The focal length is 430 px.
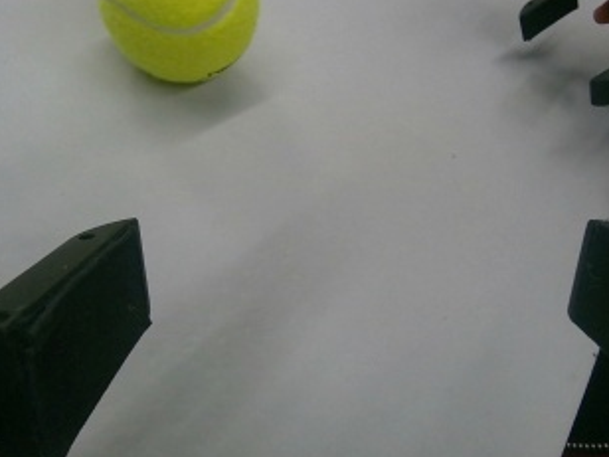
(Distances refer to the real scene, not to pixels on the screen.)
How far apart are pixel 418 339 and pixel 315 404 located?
0.052 m

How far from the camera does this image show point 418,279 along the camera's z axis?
192 mm

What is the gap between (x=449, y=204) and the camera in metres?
0.220

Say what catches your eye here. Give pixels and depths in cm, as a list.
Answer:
- ball [180,28]: 16.2 cm

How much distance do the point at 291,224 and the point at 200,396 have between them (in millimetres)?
77

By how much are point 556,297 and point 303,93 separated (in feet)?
0.542

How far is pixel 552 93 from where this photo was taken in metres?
0.300

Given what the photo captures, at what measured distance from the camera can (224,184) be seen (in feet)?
0.609

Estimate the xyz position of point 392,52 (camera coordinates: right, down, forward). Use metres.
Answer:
(0.055, -0.110, 0.267)

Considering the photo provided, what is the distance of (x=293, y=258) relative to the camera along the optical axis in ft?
0.585

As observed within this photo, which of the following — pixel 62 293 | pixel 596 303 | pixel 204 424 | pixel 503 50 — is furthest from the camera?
pixel 503 50

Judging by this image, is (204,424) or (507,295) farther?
(507,295)

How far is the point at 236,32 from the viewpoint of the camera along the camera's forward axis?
173 mm

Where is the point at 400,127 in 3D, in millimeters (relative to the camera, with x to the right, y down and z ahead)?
(53, -56, 236)

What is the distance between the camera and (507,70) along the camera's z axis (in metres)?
0.297

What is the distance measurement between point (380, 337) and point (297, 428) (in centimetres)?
4.9

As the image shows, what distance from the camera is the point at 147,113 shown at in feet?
0.629

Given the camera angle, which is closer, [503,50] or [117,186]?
[117,186]
